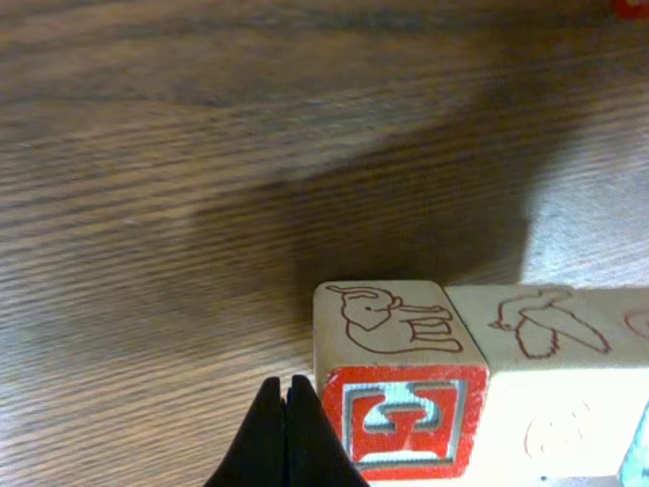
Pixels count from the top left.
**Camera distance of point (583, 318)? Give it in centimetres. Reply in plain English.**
Seen from the camera, point (583, 318) lies at a depth of 9.6 cm.

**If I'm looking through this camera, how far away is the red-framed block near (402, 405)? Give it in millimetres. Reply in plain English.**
Measured from the camera, the red-framed block near (402, 405) is 81 mm away.

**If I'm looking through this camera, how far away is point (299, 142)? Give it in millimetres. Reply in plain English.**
The estimated depth of point (299, 142) from the camera is 90 mm.

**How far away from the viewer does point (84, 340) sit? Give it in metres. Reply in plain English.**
The distance from the camera to point (84, 340) is 0.089 m.

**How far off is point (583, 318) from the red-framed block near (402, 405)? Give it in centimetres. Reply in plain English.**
The distance from the red-framed block near (402, 405) to point (583, 318) is 4.5 cm.

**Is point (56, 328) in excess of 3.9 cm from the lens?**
yep

